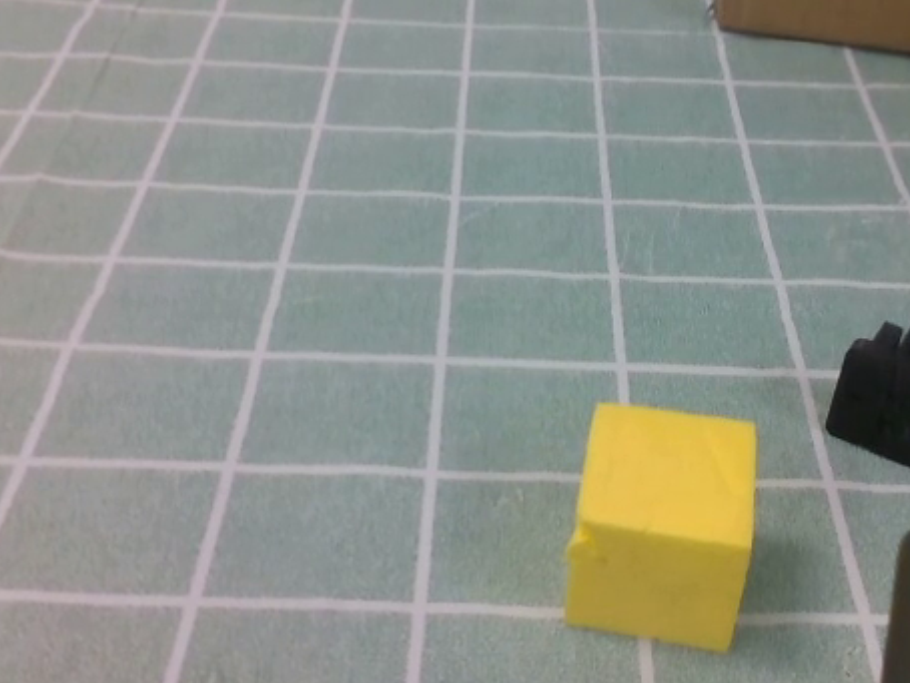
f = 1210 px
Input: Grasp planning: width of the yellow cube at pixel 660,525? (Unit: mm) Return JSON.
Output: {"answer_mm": 35}
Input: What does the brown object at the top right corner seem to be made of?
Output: It seems to be made of cardboard.
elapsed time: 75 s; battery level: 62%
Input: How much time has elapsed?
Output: The elapsed time is 75 s.
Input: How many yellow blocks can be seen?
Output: There is one yellow block.
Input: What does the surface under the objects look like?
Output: It is a green, cloth-like surface with a grid of white lines.
